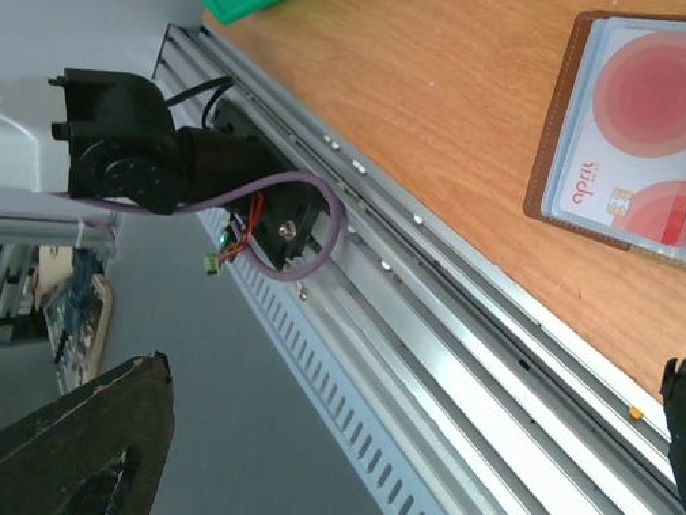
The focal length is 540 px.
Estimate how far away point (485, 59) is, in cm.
30.3
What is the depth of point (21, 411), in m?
0.79
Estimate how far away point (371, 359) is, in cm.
33.6
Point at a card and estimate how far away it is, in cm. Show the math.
Location: (659, 91)
Endpoints: (614, 228), (682, 25)
Size in the image = √((682 - 614)² + (228 - 25)²) = 214 px
Actual size ≈ 8.9 cm
Distance from the camera = focal length × actual size / size in the image = 540 × 8.9 / 214 = 22.5 cm
